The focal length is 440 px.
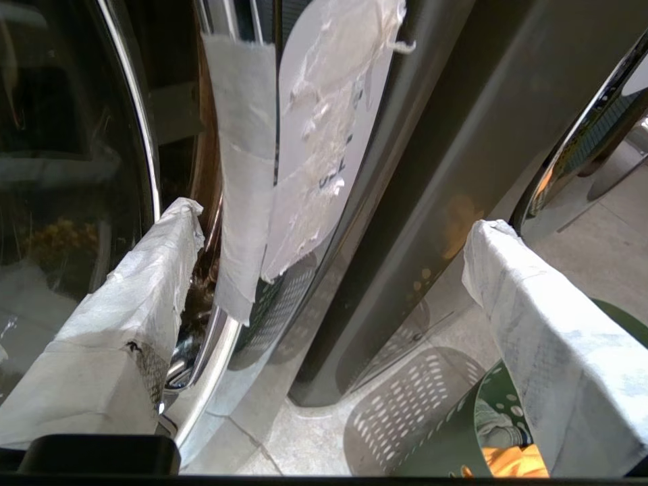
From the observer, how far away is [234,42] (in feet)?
0.257

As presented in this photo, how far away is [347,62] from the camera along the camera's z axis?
0.106 meters

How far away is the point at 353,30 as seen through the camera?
10.0 centimetres

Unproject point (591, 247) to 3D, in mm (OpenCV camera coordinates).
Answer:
(604, 10, 1042)

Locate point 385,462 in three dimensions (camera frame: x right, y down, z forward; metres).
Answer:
(0.084, 0.310, 0.626)

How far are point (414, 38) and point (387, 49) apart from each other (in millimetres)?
21

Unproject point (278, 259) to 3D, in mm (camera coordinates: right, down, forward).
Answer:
(-15, 5, 141)

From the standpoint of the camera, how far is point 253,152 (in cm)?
9.8

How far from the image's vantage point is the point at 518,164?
0.945 feet

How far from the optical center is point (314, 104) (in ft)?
0.339

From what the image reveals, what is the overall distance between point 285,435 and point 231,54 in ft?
2.058

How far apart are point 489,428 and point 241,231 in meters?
0.603

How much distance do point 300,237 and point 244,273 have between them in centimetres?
2.3

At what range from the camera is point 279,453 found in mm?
607

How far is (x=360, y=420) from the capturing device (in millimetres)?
657

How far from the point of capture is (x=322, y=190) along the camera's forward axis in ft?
0.453
